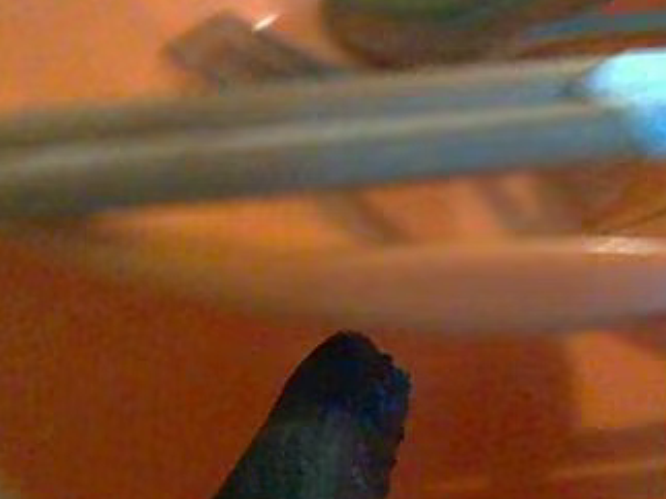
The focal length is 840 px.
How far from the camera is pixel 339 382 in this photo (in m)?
0.09

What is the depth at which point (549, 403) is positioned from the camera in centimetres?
13.3

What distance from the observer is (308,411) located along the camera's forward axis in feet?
0.27

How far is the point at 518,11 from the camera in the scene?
16.7 cm

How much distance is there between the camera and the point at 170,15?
0.17m

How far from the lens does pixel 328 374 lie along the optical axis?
0.09 m

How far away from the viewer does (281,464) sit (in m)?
0.07

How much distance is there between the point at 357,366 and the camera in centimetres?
9.1

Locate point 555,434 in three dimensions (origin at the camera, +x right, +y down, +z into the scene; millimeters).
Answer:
(35, 30, 128)

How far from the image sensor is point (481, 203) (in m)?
0.16
